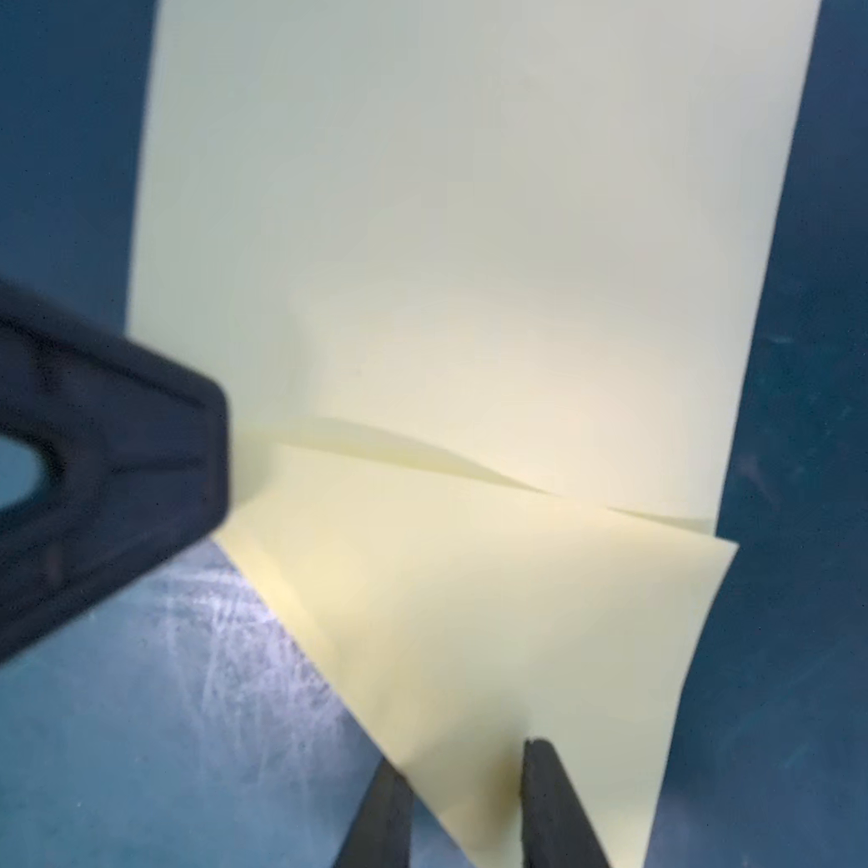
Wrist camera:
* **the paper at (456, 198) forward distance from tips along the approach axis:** 4.3 cm
